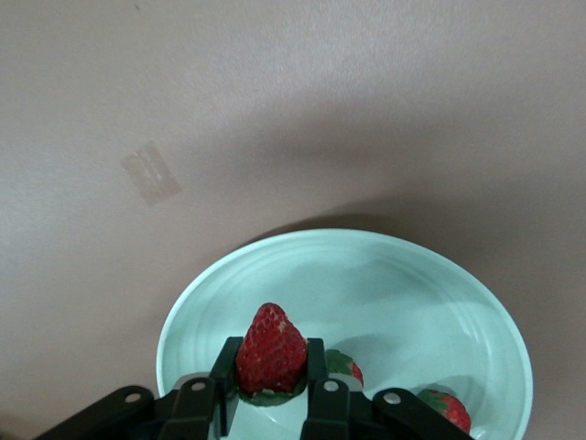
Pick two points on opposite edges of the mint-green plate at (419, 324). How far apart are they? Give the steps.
Actual span ≈ 17.1 cm
Edge pixels: (176, 300), (526, 350)
Apparent span = √((526 - 176)² + (350 - 300)²) = 354 px
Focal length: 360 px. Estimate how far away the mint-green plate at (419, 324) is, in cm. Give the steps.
Depth = focal length · actual span / apparent span = 360 · 17.1 / 354 = 17.4 cm
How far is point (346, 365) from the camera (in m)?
0.190
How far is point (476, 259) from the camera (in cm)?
18.2
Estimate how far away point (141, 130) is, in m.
0.181
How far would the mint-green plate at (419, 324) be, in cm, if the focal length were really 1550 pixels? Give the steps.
Depth = focal length · actual span / apparent span = 1550 · 17.1 / 354 = 74.9 cm
